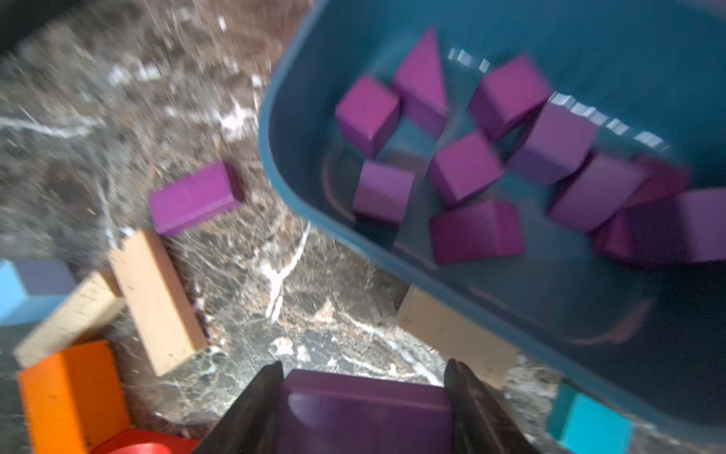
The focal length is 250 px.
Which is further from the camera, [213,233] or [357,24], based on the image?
[213,233]

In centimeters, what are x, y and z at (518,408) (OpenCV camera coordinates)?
(9.6, 9.9, 15.4)

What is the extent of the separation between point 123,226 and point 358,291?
185 millimetres

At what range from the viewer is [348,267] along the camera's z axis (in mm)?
175

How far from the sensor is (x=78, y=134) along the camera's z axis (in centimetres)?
20.9

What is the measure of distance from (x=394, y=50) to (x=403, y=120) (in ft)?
0.158

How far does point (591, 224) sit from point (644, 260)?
0.029m

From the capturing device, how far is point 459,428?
0.073 meters

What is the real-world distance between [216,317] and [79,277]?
11.4cm

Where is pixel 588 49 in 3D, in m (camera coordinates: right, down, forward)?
(0.128, -0.096, 0.143)

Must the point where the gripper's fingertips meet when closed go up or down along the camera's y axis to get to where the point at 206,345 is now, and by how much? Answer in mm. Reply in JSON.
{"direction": "down", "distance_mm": 20}

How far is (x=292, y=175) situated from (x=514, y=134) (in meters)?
0.149

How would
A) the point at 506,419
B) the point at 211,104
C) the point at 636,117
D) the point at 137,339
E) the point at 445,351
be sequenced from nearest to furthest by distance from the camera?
the point at 506,419, the point at 445,351, the point at 636,117, the point at 137,339, the point at 211,104

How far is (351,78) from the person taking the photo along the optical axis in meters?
0.173

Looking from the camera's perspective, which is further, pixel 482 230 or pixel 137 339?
pixel 137 339

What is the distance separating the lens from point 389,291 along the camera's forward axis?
0.558 ft

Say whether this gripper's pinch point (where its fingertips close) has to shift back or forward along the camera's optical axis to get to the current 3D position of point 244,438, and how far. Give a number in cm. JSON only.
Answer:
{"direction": "back", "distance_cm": 3.2}

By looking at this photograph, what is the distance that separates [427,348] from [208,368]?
14.8 cm

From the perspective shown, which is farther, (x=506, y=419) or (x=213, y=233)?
(x=213, y=233)

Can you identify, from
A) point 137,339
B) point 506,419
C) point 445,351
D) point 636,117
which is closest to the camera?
point 506,419

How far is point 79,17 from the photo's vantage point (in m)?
0.226

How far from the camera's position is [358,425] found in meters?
0.077

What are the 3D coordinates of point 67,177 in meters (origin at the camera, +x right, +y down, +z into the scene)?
(-0.235, -0.042, 0.205)

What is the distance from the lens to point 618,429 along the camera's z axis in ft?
0.447

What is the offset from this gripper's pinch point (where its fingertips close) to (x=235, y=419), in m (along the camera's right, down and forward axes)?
(-0.032, -0.006, -0.030)

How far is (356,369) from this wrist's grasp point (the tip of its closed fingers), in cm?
7.7

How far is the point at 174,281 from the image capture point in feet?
0.582
